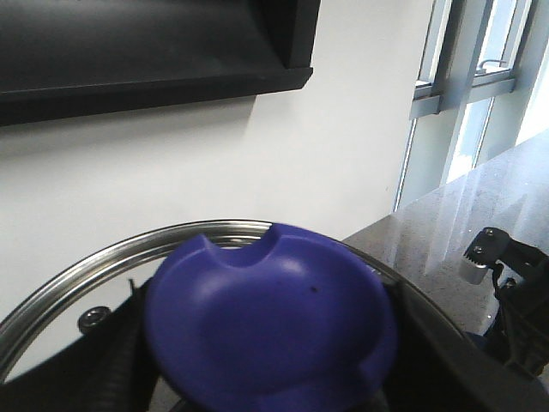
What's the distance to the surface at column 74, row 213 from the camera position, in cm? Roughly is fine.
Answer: 37 cm
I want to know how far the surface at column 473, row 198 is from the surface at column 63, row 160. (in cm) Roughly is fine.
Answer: 86 cm
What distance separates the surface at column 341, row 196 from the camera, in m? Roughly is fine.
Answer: 0.70 m
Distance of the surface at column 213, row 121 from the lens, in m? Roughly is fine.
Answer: 0.45 m
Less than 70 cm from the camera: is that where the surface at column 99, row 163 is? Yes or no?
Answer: Yes
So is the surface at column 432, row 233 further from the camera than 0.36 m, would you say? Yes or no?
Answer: Yes
